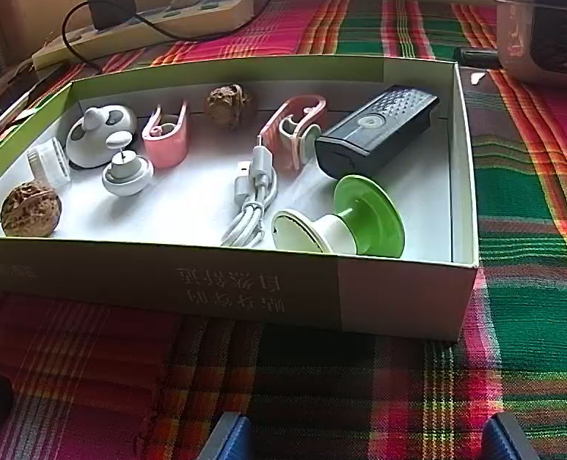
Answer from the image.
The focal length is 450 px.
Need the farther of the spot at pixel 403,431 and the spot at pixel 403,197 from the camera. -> spot at pixel 403,197
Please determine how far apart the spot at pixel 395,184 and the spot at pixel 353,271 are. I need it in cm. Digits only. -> 8
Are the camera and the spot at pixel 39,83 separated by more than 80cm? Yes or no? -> No
